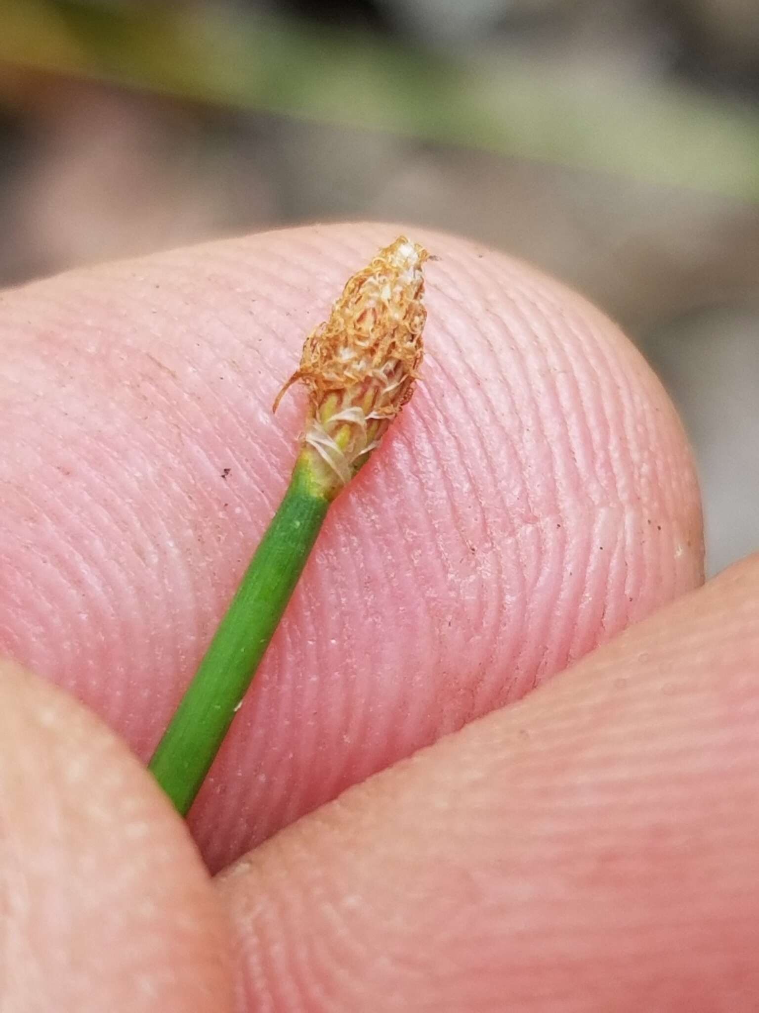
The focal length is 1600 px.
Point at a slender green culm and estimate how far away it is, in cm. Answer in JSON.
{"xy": [324, 463], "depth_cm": 3.7}
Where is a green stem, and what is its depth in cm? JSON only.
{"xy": [240, 643], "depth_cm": 3.6}
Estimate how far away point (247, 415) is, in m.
0.040
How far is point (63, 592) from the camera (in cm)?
3.9
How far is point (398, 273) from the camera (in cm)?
3.9
